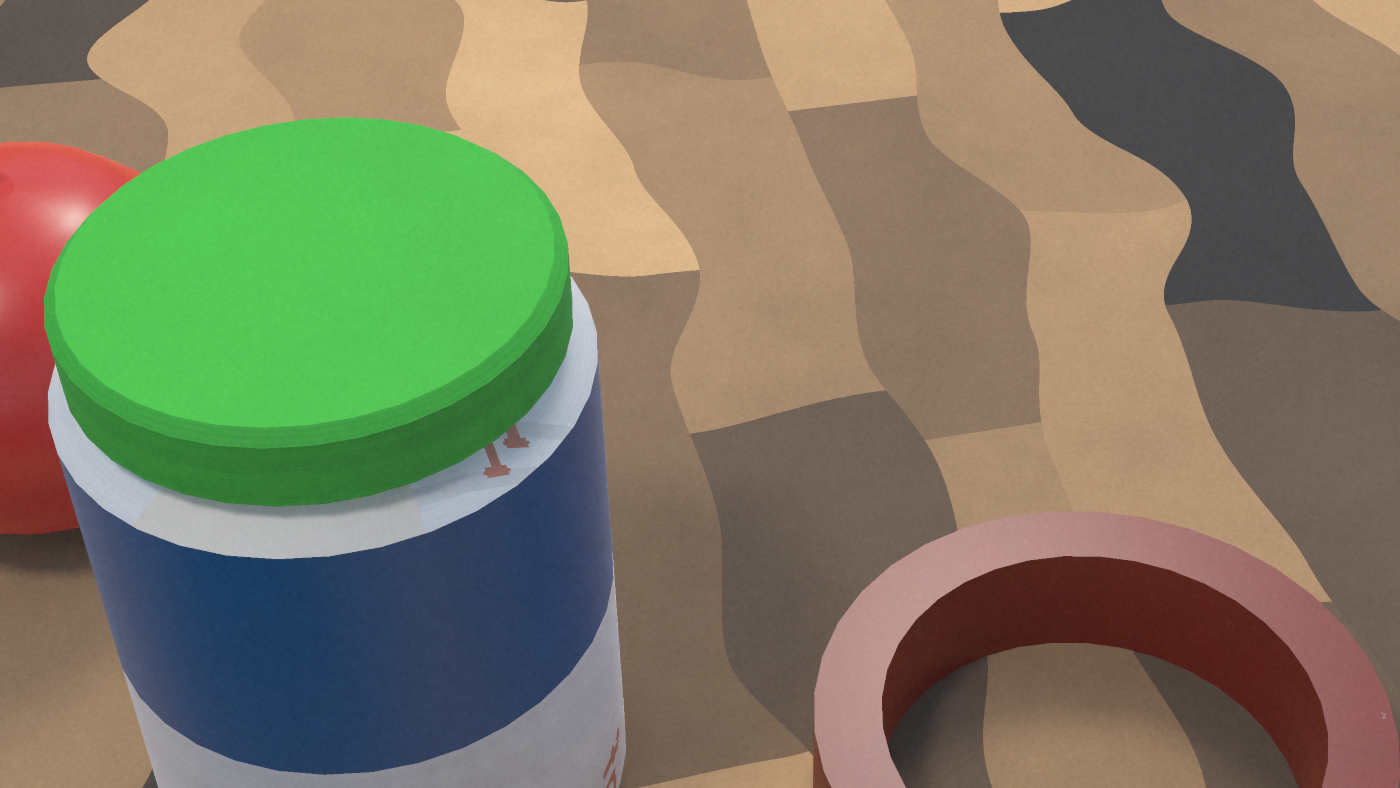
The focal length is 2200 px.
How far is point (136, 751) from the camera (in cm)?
40.9
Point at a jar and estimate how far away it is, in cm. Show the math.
Position in the image: (343, 464)
Opposite edges: (66, 482), (604, 443)
Apparent span = √((604 − 66)² + (482 − 443)²) = 539 px
True span ≈ 8.0 cm
Distance from the camera = focal length × true span ÷ apparent span = 2200 × 8.0 ÷ 539 = 32.7 cm
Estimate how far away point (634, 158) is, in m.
0.545
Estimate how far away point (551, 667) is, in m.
0.346
